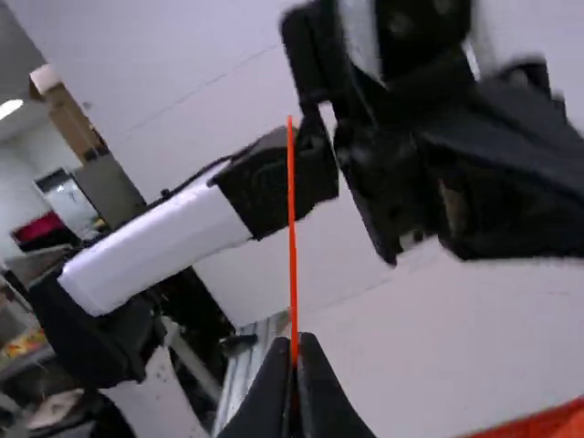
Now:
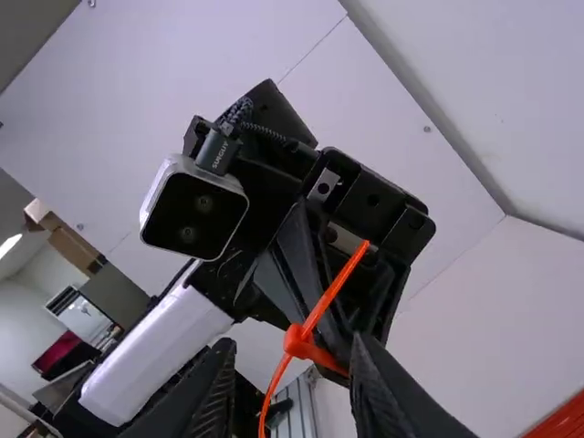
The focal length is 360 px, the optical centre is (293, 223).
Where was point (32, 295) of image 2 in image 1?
[22, 165]
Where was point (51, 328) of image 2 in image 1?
[36, 203]
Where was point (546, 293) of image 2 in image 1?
[541, 308]
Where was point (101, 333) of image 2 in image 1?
[84, 222]
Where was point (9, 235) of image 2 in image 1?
[10, 98]
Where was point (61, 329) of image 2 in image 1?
[45, 208]
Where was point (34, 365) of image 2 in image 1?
[12, 234]
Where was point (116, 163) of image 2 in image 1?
[140, 46]
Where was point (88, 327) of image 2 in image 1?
[72, 212]
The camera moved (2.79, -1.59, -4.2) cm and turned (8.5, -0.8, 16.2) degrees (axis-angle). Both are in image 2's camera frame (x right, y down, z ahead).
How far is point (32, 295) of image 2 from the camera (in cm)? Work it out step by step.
Same point in image 1: (22, 165)
Lens distortion: small
Without the rotation = (22, 165) rotated by (-8.5, 0.8, -16.2) degrees = (31, 295)
Disparity in x = 31 − 32 = -1 px, too small to triangulate
Estimated depth ≈ 521.8 cm
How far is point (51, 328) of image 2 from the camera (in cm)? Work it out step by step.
Same point in image 1: (36, 203)
Lens distortion: small
Without the rotation = (36, 203) rotated by (-8.5, 0.8, -16.2) degrees = (51, 328)
Disparity in x = 51 − 51 = 0 px, too small to triangulate
Estimated depth ≈ 508.6 cm
